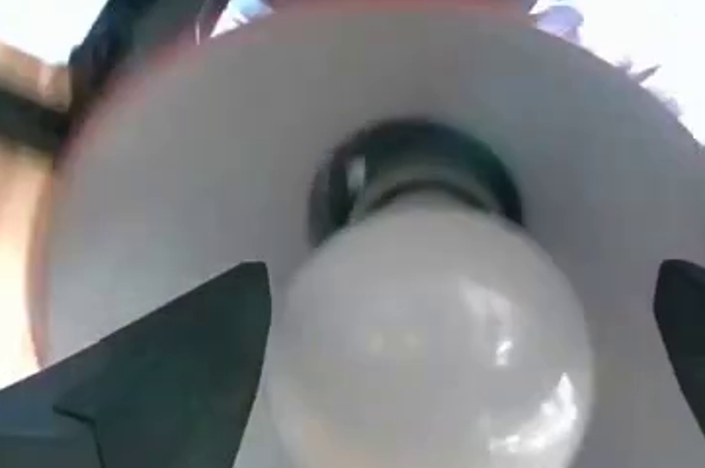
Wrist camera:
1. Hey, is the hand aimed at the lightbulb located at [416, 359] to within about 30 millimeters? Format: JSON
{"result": true}
